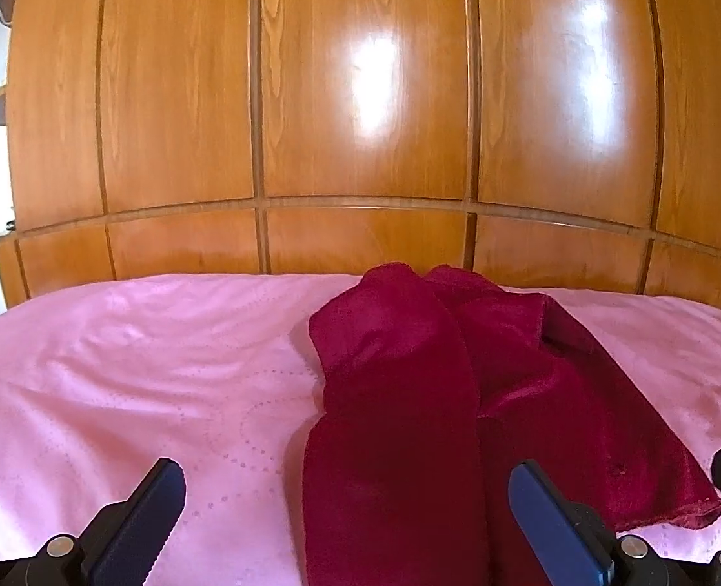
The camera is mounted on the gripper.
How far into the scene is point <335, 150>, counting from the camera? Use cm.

~70.3 centimeters

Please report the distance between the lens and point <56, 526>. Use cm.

~20.2 centimeters

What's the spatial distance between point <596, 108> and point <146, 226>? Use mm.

~945 millimeters

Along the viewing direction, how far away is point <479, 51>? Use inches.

~23.9 inches

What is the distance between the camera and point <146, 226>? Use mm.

~792 millimeters

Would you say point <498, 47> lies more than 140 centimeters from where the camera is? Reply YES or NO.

NO

